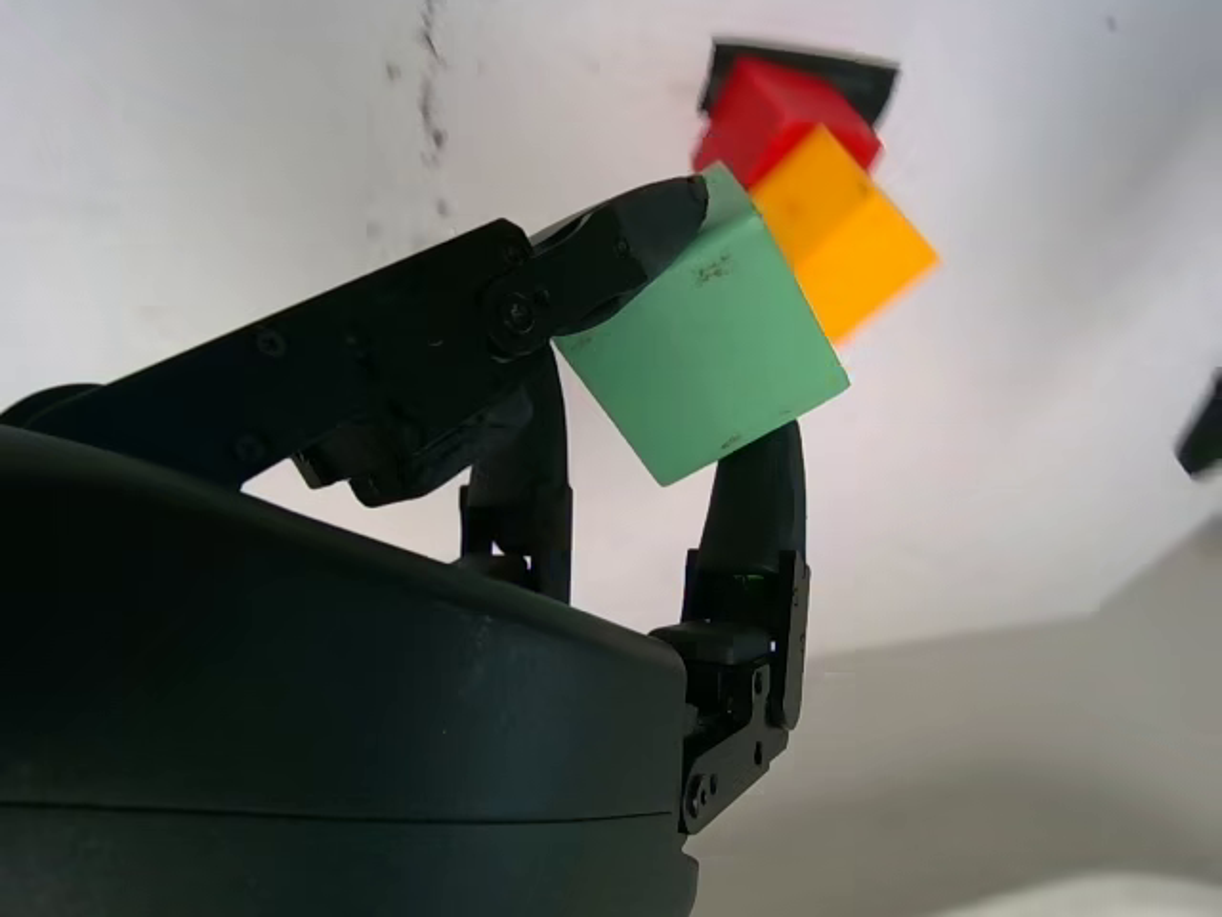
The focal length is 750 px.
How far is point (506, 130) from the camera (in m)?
0.293
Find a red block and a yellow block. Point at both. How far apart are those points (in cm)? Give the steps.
Red block: at (770, 106), depth ~ 26.5 cm
Yellow block: at (850, 247), depth ~ 24.2 cm
Offset in the image plane ~ 6.1 cm
Depth offset = 26.5 - 24.2 = 2.3 cm
Straight-line distance = sqrt(offset in the image plane**2 + depth offset**2) = sqrt(6.1**2 + 2.3**2) = 6.5 cm
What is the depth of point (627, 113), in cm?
29.7
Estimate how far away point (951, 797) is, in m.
0.723
